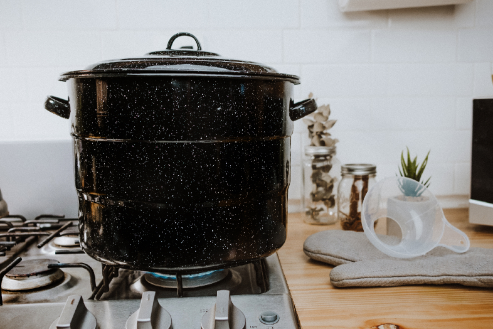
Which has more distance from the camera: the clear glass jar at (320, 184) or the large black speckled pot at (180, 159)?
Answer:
clear glass jar
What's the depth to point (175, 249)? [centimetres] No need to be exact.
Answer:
63
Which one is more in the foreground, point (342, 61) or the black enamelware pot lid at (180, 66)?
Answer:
black enamelware pot lid at (180, 66)
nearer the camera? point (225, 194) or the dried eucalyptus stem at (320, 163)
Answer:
point (225, 194)
